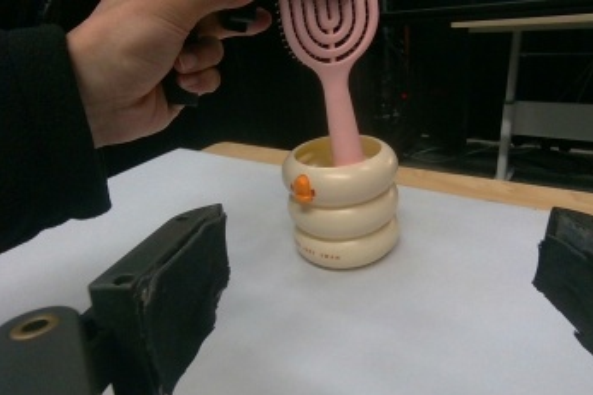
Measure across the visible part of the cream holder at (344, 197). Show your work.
True size ~ 9.4 cm
Opposite edges: (290, 203), (397, 201)
Apparent size = sqrt((397 - 290)**2 + (203 - 201)**2) = 107 px
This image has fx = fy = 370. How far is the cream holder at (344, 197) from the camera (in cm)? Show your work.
Depth = focal length * true size / apparent size = 370 * 9.4 / 107 = 32.5 cm
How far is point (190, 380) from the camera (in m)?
0.25
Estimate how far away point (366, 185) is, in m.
0.30
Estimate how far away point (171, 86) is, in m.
0.24
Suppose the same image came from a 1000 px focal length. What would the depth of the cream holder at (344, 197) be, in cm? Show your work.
Depth = focal length * true size / apparent size = 1000 * 9.4 / 107 = 87.9 cm
